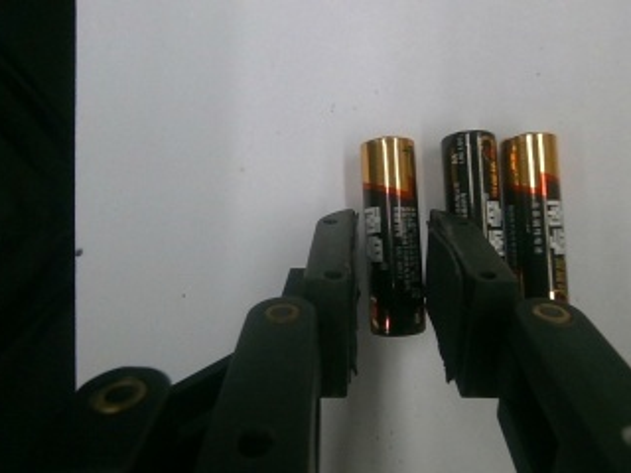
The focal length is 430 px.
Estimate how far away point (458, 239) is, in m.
0.085
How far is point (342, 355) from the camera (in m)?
0.074
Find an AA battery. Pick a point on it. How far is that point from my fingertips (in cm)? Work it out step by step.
Where the fingertips would meet: pixel (392, 261), depth: about 11.2 cm
AA battery: pixel (389, 172), depth: about 9.4 cm
Ahead = object depth - fingertip depth = 9.4 - 11.2 = -1.8 cm
Right of the fingertips: about -0.2 cm
Down from the fingertips: about -2.0 cm
Straight-line distance = sqrt(ahead^2 + right^2 + down^2) = sqrt((-1.8)^2 + (-0.2)^2 + (-2.0)^2) = 2.7 cm
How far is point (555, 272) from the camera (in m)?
0.108
